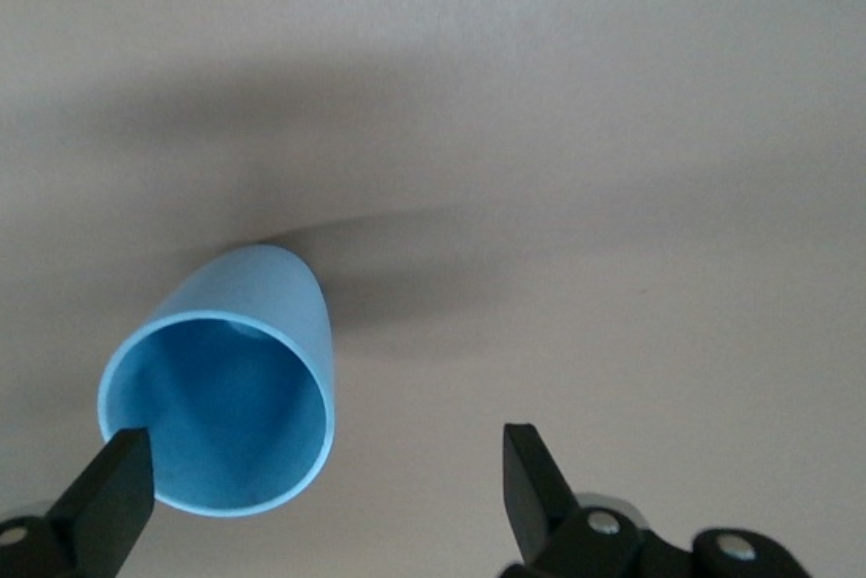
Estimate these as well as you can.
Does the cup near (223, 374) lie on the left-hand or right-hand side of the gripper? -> Easy: left.
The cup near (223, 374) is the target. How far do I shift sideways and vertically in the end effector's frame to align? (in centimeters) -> The gripper should go 5.4 cm left and 2.5 cm down.
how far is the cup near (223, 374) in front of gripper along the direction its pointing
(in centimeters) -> Approximately 10.9 cm.
